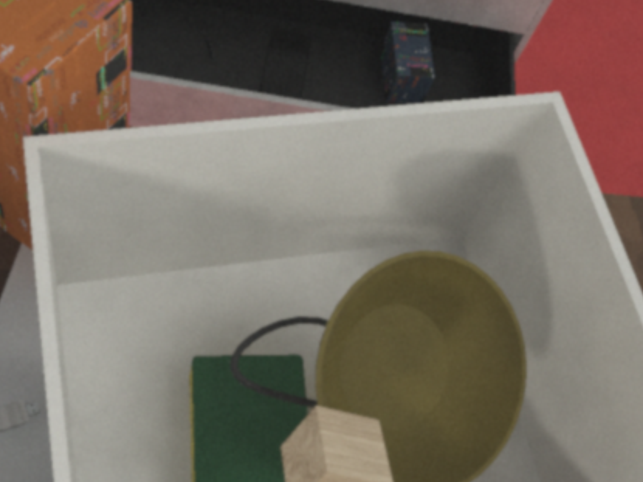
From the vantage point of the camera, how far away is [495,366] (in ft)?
1.77

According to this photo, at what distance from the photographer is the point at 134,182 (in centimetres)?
51.8

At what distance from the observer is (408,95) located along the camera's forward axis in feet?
5.50

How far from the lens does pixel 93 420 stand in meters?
0.58

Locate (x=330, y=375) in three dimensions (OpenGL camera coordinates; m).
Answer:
(0.005, -0.072, -0.506)

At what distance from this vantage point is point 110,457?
56.8cm

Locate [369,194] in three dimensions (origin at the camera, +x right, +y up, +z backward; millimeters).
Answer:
(30, 29, -595)

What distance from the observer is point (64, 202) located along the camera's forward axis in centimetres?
52.0

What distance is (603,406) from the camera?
1.739ft

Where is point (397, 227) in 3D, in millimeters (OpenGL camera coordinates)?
(52, 10, -648)

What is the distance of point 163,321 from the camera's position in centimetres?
61.4

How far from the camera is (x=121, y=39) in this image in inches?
19.67
